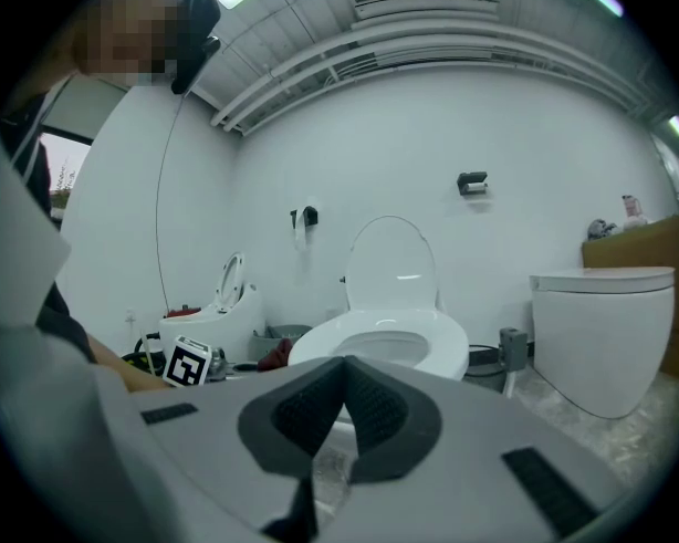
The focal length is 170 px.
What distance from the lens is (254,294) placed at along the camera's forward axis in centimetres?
102.1

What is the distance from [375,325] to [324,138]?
5.080 ft

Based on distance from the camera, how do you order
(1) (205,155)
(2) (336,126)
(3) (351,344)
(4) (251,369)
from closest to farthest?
(4) (251,369), (3) (351,344), (2) (336,126), (1) (205,155)

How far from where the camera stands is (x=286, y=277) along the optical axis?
1.29 metres

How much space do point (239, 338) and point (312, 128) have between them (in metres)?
1.84

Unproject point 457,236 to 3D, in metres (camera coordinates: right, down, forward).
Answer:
(0.687, -0.208, 0.846)

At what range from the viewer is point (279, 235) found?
1345 millimetres

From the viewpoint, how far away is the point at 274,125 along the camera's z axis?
1.54m

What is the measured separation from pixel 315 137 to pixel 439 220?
1.29 m

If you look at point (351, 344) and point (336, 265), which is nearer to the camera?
point (351, 344)

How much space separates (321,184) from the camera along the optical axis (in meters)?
1.22

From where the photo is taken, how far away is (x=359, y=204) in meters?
1.09

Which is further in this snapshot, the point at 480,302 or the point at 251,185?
the point at 251,185

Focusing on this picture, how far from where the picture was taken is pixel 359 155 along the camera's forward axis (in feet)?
3.63

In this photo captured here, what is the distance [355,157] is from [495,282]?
4.144ft

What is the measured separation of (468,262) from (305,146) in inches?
62.93

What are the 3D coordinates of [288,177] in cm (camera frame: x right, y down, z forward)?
(-46.5, -84.8, 136.0)

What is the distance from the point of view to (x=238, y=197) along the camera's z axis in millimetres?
1637

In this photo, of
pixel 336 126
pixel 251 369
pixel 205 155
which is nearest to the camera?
pixel 251 369

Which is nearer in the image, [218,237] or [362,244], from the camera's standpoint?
[362,244]

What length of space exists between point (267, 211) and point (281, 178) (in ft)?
1.11

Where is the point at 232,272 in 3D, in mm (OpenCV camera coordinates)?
(-775, 7, 1098)

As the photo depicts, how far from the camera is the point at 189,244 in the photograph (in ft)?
4.16
